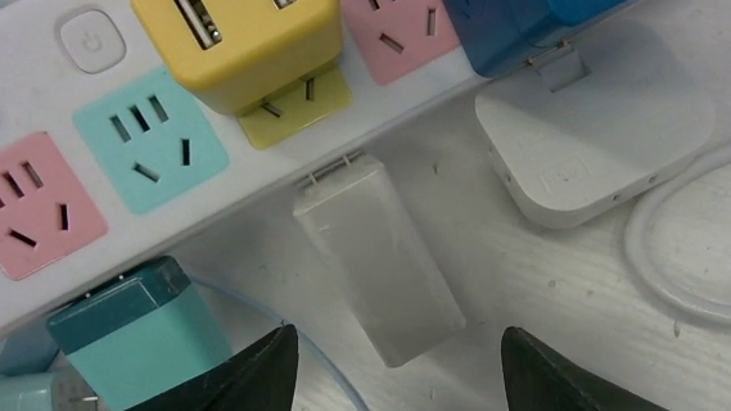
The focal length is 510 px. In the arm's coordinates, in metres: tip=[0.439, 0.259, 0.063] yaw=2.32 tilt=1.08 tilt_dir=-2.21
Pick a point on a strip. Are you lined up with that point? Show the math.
Strip: pixel (98, 175)
Going straight down, the gripper lands at: (407, 341)
Offset right in the image ≈ -0.077 m
Offset up in the image ≈ 0.046 m
Image right, in the arm's axes = (cos(yaw), sin(yaw)) = (cos(2.32), sin(2.32)) = (-0.681, 0.732)
Image up, in the arm's axes = (-sin(yaw), cos(yaw)) = (-0.732, -0.681)
Move = offset right × image right + offset up × image up = -0.077 × (-0.681, 0.732) + 0.046 × (-0.732, -0.681) = (0.019, -0.088) m
Target = tip + move = (0.439, 0.259) + (0.019, -0.088) = (0.458, 0.171) m
Length of the move = √(0.019² + (-0.088)²) = 0.090 m
Lined up (within 0.02 m)? 0.090 ≥ 0.02, so no
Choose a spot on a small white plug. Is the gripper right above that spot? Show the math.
Small white plug: pixel (380, 265)
Going straight down, the gripper lands at: (407, 341)
Offset right in the image ≈ -0.004 m
Offset up in the image ≈ 0.021 m
Image right, in the arm's axes = (cos(yaw), sin(yaw)) = (cos(2.32), sin(2.32)) = (-0.681, 0.732)
Image up, in the arm's axes = (-sin(yaw), cos(yaw)) = (-0.732, -0.681)
Move = offset right × image right + offset up × image up = -0.004 × (-0.681, 0.732) + 0.021 × (-0.732, -0.681) = (-0.013, -0.017) m
Target = tip + move = (0.439, 0.259) + (-0.013, -0.017) = (0.426, 0.242) m
Length of the move = √((-0.013)² + (-0.017)²) = 0.021 m
Lined up (within 0.02 m)? 0.021 ≥ 0.02, so no
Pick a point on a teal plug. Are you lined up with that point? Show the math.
Teal plug: pixel (136, 335)
Going straight down, the gripper lands at: (407, 341)
Offset right in the image ≈ -0.081 m
Offset up in the image ≈ 0.001 m
Image right, in the arm's axes = (cos(yaw), sin(yaw)) = (cos(2.32), sin(2.32)) = (-0.681, 0.732)
Image up, in the arm's axes = (-sin(yaw), cos(yaw)) = (-0.732, -0.681)
Move = offset right × image right + offset up × image up = -0.081 × (-0.681, 0.732) + 0.001 × (-0.732, -0.681) = (0.054, -0.060) m
Target = tip + move = (0.439, 0.259) + (0.054, -0.060) = (0.493, 0.199) m
Length of the move = √(0.054² + (-0.060)²) = 0.081 m
Lined up (within 0.02 m)? 0.081 ≥ 0.02, so no
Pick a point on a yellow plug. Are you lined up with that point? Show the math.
Yellow plug: pixel (239, 21)
Going straight down, the gripper lands at: (407, 341)
Offset right in the image ≈ -0.011 m
Offset up in the image ≈ 0.063 m
Image right, in the arm's axes = (cos(yaw), sin(yaw)) = (cos(2.32), sin(2.32)) = (-0.681, 0.732)
Image up, in the arm's axes = (-sin(yaw), cos(yaw)) = (-0.732, -0.681)
Move = offset right × image right + offset up × image up = -0.011 × (-0.681, 0.732) + 0.063 × (-0.732, -0.681) = (-0.039, -0.051) m
Target = tip + move = (0.439, 0.259) + (-0.039, -0.051) = (0.400, 0.208) m
Length of the move = √((-0.039)² + (-0.051)²) = 0.064 m
Lined up (within 0.02 m)? 0.064 ≥ 0.02, so no
